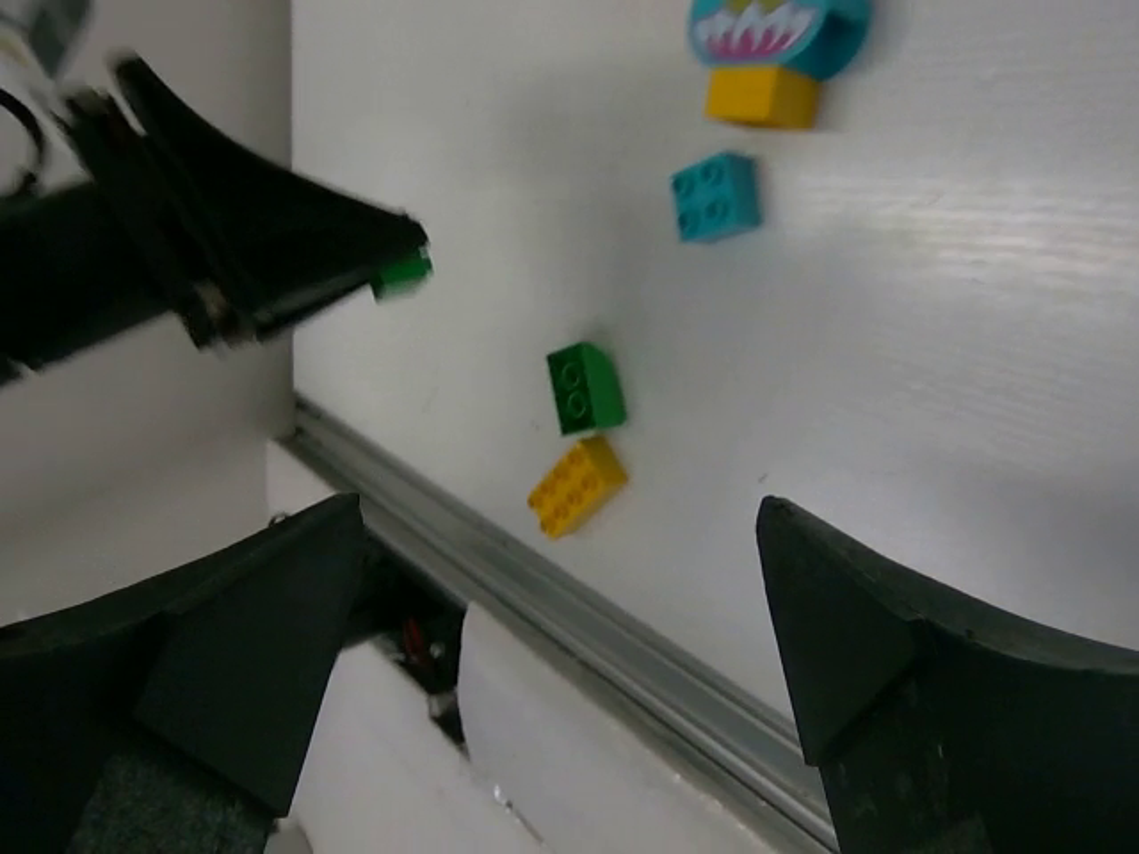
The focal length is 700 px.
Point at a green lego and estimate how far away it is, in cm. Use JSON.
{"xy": [582, 374], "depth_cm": 37.7}
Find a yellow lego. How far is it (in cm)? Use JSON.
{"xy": [582, 481], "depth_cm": 38.5}
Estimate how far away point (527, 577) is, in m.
0.47
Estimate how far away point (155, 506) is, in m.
0.73
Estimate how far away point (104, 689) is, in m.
0.07
